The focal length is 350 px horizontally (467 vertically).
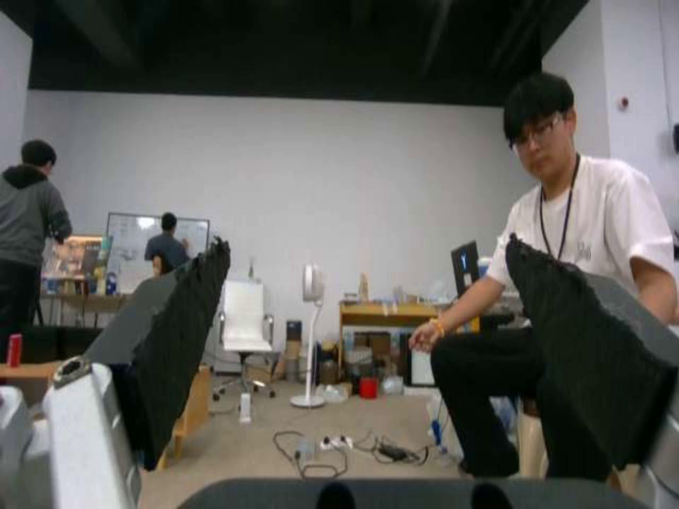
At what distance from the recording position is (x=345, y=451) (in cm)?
215.0

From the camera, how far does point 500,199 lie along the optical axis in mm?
5167

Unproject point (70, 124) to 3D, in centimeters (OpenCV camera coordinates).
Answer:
(-391.3, -139.9, 494.7)

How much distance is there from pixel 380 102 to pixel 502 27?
193.7cm

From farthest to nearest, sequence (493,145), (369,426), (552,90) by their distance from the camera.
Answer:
(493,145) → (369,426) → (552,90)

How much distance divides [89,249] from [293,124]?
2.913 meters

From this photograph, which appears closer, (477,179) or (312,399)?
(312,399)

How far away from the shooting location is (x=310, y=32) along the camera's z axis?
5251 mm

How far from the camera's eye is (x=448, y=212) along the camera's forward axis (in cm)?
510.3

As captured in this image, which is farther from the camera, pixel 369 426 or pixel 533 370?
pixel 369 426

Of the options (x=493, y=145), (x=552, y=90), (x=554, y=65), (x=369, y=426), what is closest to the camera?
(x=552, y=90)

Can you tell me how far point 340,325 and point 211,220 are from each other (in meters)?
2.279

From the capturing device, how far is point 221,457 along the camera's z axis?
78.91 inches

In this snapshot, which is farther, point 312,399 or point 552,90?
point 312,399

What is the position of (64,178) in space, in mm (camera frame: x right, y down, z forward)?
(-3931, -797, 4866)

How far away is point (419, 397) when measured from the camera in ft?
11.587

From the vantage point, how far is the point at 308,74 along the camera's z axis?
523.0 cm

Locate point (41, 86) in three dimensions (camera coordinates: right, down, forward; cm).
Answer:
(-435.6, -181.4, 498.7)

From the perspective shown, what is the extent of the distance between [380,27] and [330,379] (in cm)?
402.5

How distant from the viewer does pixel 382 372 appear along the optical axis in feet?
13.384

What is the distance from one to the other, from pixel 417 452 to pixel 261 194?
369.2 cm

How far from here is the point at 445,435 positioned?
2.106m

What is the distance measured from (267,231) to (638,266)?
4.515 m
